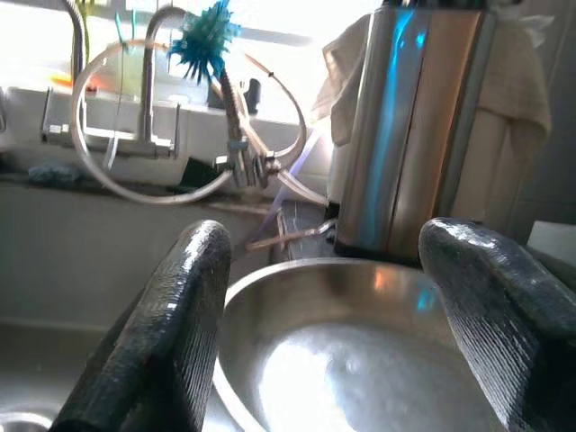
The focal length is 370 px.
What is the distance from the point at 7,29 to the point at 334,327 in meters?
0.680

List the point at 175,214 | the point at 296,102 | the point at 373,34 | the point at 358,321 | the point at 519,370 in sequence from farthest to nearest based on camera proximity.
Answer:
the point at 175,214, the point at 296,102, the point at 373,34, the point at 358,321, the point at 519,370

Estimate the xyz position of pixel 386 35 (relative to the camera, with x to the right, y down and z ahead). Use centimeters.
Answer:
(9.3, -16.7, 33.9)

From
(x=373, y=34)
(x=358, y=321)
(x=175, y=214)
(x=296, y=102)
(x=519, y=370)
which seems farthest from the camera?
(x=175, y=214)

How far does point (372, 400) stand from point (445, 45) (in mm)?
301

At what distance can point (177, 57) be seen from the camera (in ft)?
1.194

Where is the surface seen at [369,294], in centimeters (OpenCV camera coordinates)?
(5.7, 5.9, 25.0)

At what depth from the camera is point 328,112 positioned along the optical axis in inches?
21.57

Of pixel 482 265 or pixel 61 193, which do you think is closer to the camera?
pixel 482 265

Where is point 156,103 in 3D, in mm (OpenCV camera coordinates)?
(-198, -161, 535)

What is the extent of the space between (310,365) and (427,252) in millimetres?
125

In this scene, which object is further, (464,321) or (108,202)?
(108,202)

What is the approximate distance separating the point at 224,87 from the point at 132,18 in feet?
0.868

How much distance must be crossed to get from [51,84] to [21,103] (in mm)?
56

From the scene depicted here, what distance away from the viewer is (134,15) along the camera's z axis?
0.534m

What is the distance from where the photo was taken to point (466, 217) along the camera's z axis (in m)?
0.468

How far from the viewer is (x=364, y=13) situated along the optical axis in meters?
0.445

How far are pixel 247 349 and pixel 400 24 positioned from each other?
1.028 ft

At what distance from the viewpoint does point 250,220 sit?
54.5 centimetres

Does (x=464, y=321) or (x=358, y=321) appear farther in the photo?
(x=358, y=321)

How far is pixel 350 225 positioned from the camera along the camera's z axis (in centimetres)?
37.3

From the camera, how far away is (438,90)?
0.329 m

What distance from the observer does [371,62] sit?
1.153 ft
